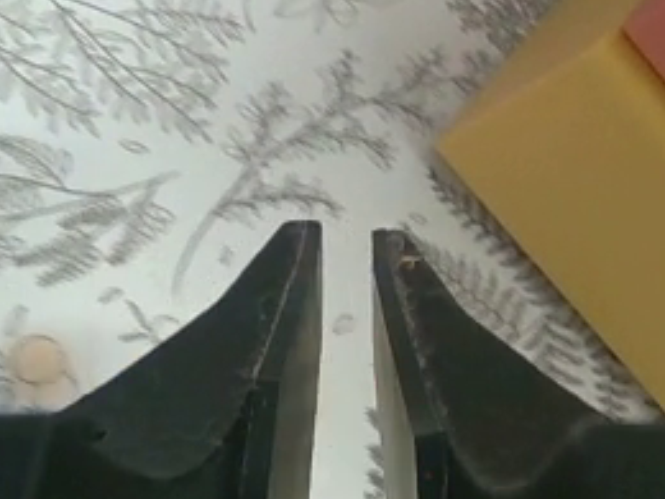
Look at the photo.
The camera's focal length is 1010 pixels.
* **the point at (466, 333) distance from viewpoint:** 10.1 cm
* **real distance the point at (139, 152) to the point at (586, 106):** 10.5 cm
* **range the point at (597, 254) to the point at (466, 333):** 17.2 cm
